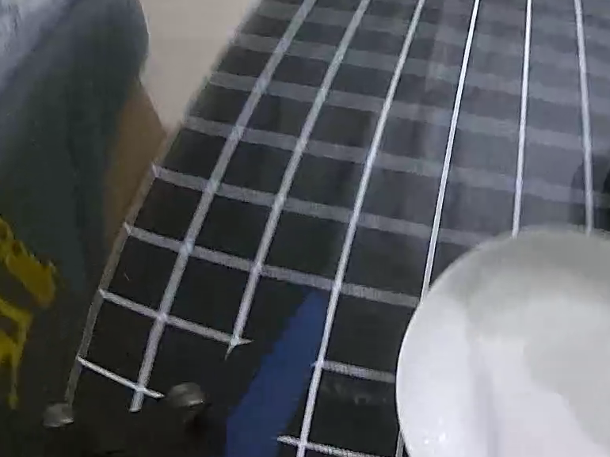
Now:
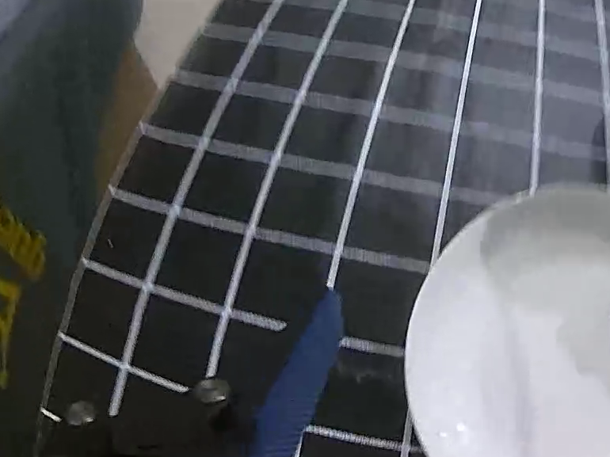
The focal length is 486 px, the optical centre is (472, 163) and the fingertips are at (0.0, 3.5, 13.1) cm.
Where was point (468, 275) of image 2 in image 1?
[452, 309]
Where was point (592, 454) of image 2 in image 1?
out of view
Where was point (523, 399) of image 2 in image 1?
[502, 422]
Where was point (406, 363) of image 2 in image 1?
[397, 388]
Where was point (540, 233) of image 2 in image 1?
[522, 271]
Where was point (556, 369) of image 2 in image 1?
[533, 395]
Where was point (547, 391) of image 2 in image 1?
[524, 414]
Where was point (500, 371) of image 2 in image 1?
[480, 396]
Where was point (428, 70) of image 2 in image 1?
[420, 119]
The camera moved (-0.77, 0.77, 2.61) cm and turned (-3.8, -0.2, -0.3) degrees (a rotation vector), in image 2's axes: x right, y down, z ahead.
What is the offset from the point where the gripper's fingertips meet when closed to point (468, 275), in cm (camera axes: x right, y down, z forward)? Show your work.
Match in image 1: (452, 309)
Lens distortion: too large to triangulate
Depth ≈ 22.7 cm
Right of the camera = (x - centre x) × depth / focal length = (468 - 472) × 22.7 / 486 = -0.2 cm
Down from the camera = (y - centre y) × depth / focal length = (275 - 163) × 22.7 / 486 = 5.2 cm
From the fingertips = (right, down, depth) - fingertips = (-0.2, 5.2, 22.7) - (0.0, 3.5, 13.1) = (-0.2, 1.7, 9.6) cm
Between the fingers? no
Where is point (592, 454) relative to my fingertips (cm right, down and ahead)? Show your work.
Match in image 1: out of view, so can't triangulate
Depth ≈ 20.1 cm
Right of the camera ≈ 5.9 cm
Down from the camera ≈ 14.2 cm
From the fingertips = (right, down, depth) - fingertips = (5.9, 14.2, 20.1) - (0.0, 3.5, 13.1) = (5.9, 10.7, 7.0) cm
Between the fingers? no
